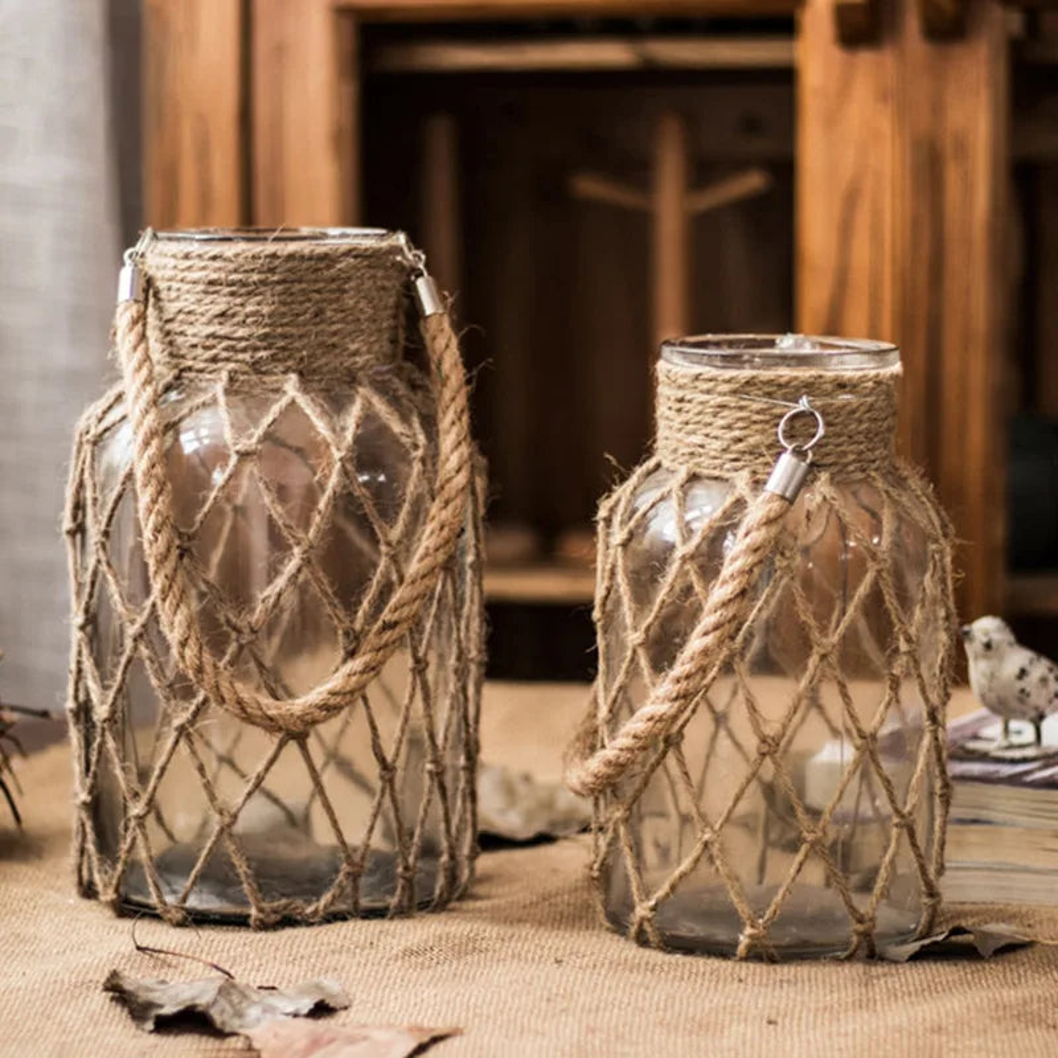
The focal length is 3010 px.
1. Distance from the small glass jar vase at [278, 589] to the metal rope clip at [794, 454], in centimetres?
approx. 20.4 centimetres
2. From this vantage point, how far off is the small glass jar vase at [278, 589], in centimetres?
approx. 115.1 centimetres
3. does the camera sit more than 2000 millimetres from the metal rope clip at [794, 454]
no
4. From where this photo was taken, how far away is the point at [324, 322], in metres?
approx. 1.174 metres
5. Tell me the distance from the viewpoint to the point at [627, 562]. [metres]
approx. 1.152 metres
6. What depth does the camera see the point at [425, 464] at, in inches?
approx. 46.6 inches
